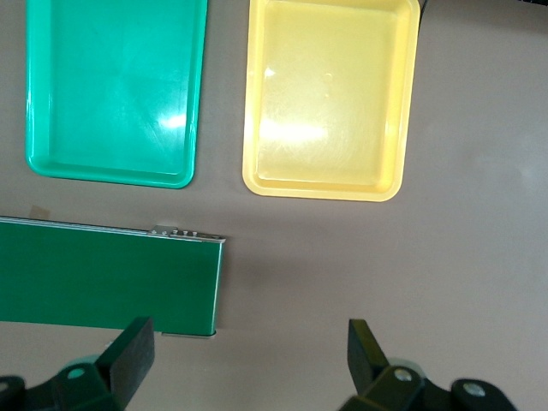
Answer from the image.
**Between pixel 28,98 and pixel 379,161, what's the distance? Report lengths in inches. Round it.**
22 in

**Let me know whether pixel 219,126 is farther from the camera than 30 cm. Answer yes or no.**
yes

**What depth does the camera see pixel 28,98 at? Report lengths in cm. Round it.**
49 cm

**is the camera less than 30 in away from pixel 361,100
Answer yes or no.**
yes

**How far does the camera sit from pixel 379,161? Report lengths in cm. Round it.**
57 cm

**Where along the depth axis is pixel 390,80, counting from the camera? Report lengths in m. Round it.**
0.55 m

